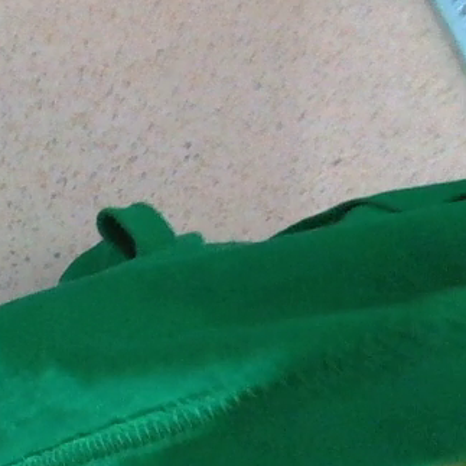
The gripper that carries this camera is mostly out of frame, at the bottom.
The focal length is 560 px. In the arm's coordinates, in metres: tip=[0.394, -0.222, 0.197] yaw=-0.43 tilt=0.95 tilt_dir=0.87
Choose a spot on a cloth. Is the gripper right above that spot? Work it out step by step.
Cloth: at (155, 420)
Going straight down, the gripper lands at: (166, 453)
Offset right in the picture ≈ -0.002 m
Offset up in the picture ≈ 0.006 m
Picture right, in the arm's axes = (cos(yaw), sin(yaw)) = (cos(-0.43), sin(-0.43)) = (0.909, -0.417)
Picture up, in the arm's axes = (-sin(yaw), cos(yaw)) = (0.417, 0.909)
Move = offset right · picture right + offset up · picture up = -0.002 · (0.909, -0.417) + 0.006 · (0.417, 0.909) = (0.001, 0.006) m
Target = tip + move = (0.394, -0.222) + (0.001, 0.006) = (0.395, -0.216) m
Distance to move = √(0.001² + 0.006²) = 0.006 m
Lined up (within 0.02 m)? 0.006 < 0.02, so yes
